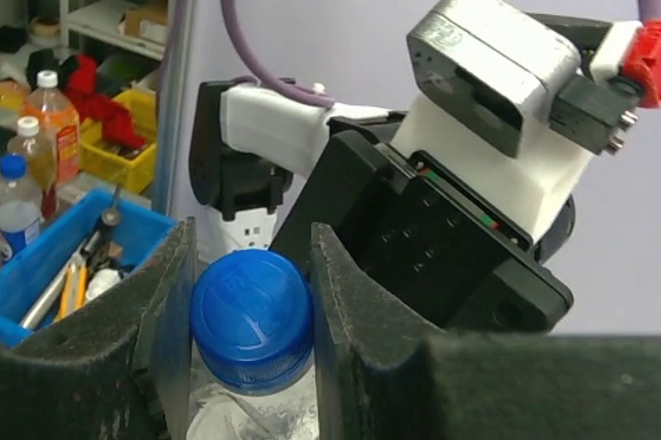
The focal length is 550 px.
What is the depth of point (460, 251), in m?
0.171
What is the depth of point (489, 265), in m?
0.165
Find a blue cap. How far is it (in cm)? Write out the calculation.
Pixel: (253, 303)
Opposite edges: (251, 250), (251, 392)
Size in pixels = 392 - 250 = 142 px
Real size ≈ 3.2 cm
Depth = focal length * real size / size in pixels = 550 * 3.2 / 142 = 12.4 cm
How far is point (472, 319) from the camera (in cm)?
15.8
